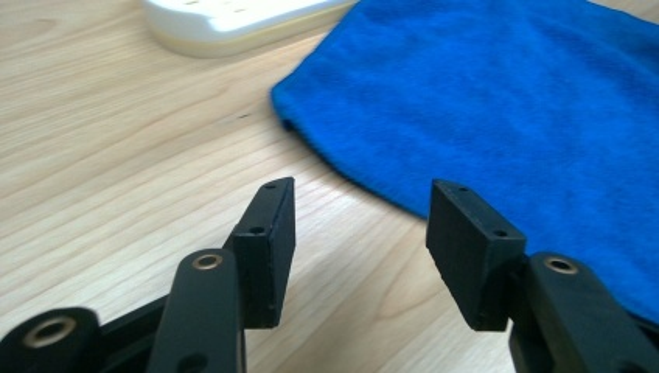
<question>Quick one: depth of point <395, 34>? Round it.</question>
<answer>around 21cm</answer>
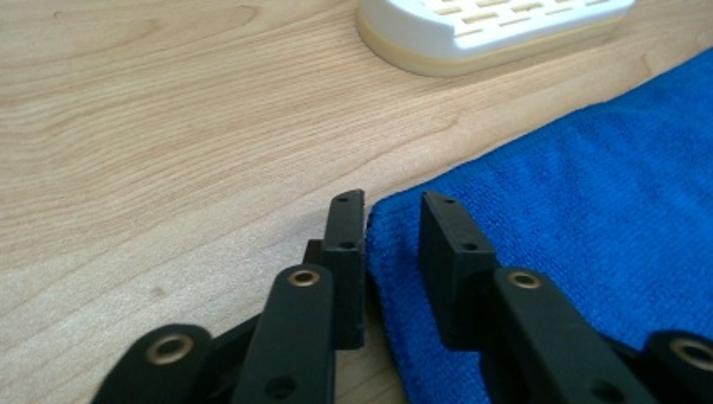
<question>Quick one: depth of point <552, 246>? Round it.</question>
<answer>around 11cm</answer>
